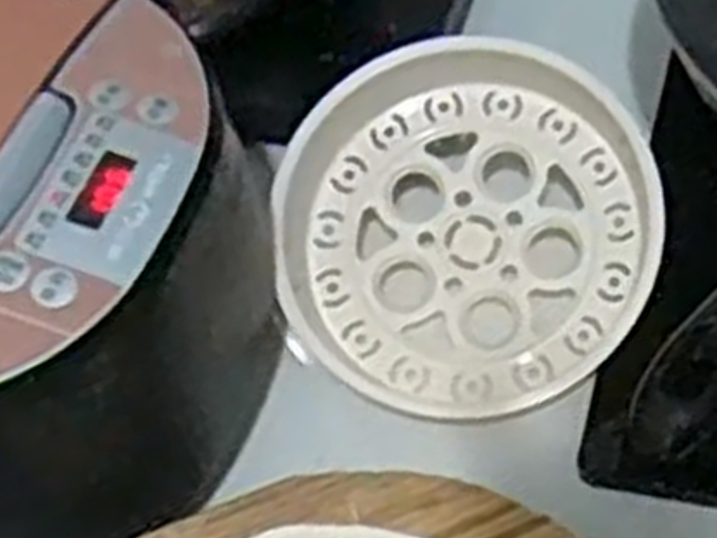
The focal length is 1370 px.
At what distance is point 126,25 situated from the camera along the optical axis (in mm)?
643

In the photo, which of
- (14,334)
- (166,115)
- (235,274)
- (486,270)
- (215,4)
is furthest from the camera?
(215,4)

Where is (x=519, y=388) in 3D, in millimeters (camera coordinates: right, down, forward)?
(88, 65, 746)

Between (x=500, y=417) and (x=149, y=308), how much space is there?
0.22 metres

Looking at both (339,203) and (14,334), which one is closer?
(14,334)

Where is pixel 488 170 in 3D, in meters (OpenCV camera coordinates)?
(0.077, -0.059, 0.812)

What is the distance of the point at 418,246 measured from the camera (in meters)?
0.79

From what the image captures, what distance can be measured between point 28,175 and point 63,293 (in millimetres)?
60

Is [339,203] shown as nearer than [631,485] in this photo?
No

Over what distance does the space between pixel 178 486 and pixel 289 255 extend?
0.15 m

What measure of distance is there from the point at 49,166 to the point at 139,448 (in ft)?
0.51

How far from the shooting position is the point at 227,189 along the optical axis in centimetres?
64.5

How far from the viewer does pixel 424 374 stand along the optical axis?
75.9 cm

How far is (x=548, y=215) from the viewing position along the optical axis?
78.0 cm

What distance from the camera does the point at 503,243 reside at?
78.0 centimetres

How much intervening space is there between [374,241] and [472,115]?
0.10 meters

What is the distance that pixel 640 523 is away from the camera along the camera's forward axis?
0.71 metres

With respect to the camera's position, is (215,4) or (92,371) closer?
(92,371)

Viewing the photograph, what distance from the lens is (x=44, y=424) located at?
0.64 metres

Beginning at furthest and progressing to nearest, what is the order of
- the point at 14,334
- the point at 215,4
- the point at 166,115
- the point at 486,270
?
the point at 215,4 > the point at 486,270 > the point at 166,115 > the point at 14,334

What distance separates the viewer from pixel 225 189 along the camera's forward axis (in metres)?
0.64

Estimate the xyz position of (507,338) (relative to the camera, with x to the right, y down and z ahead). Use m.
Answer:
(0.083, 0.038, 0.763)

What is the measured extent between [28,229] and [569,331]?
1.020 feet
